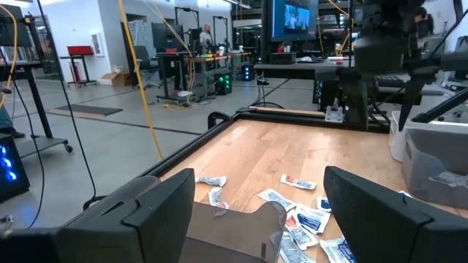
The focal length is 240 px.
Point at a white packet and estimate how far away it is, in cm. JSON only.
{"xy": [270, 196], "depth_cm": 39.6}
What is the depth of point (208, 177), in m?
0.460
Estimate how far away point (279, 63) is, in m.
1.185
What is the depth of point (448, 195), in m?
0.357
